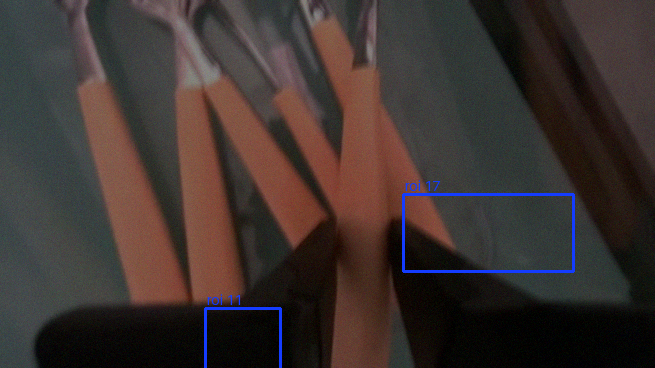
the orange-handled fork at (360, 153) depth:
110 millimetres
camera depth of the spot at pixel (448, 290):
63 millimetres
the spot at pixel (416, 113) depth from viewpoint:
139 millimetres
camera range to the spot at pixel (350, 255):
103 millimetres
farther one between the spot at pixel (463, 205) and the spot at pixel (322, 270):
the spot at pixel (463, 205)
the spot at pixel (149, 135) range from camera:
140 millimetres
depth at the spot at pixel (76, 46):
130 millimetres
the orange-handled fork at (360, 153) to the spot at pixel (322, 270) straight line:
51 millimetres
